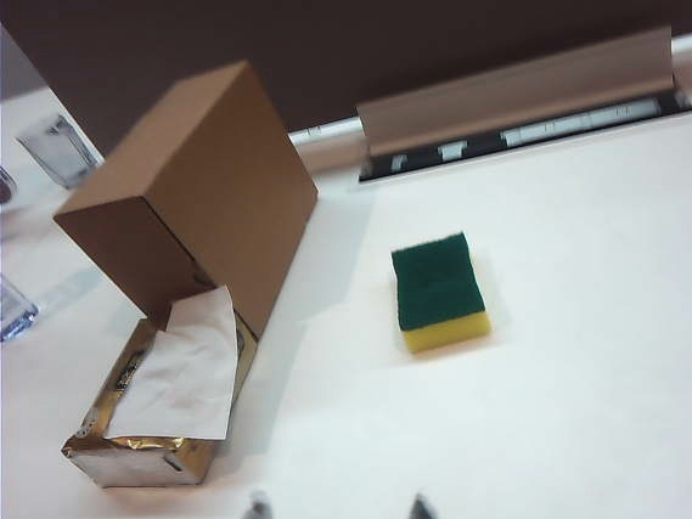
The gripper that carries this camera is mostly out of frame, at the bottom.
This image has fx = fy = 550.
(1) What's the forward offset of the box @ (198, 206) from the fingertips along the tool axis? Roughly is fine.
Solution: The box @ (198, 206) is 36cm ahead.
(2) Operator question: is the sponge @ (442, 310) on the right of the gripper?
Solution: yes
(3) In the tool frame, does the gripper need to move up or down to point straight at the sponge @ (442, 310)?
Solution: Move down.
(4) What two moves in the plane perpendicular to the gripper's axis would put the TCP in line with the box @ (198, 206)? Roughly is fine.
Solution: Shift 16cm left and 10cm down.
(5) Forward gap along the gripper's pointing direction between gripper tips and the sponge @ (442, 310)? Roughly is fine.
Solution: Still 30cm.
